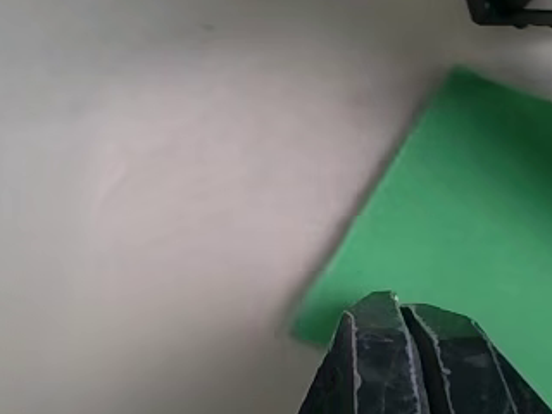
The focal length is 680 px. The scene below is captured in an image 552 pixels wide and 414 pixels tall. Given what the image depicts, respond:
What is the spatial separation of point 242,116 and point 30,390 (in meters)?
0.065

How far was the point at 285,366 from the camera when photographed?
0.346 feet

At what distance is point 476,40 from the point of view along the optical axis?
0.488 feet

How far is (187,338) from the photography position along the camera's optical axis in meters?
0.110

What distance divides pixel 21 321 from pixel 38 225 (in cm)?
2.0

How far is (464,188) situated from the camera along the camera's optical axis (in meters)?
0.123

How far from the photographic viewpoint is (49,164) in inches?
5.37

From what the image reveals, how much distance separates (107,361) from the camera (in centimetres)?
10.9

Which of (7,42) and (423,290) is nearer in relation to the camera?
(423,290)

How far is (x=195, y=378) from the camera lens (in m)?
0.106

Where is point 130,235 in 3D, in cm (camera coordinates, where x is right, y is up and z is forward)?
(-2.6, -0.5, 12.5)

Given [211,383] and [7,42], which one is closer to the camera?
[211,383]

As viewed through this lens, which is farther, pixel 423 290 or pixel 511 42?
pixel 511 42

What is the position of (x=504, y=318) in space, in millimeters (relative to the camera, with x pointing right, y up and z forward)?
(37, -18, 105)

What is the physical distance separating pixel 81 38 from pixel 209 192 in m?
0.055

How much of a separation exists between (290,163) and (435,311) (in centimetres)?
5.6

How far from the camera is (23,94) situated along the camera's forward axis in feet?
0.489

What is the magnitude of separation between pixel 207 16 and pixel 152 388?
0.295 feet

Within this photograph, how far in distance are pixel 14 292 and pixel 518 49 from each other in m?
0.113

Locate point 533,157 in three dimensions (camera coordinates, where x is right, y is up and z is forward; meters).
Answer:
(0.050, 0.010, 0.126)

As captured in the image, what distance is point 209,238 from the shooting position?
0.123 m
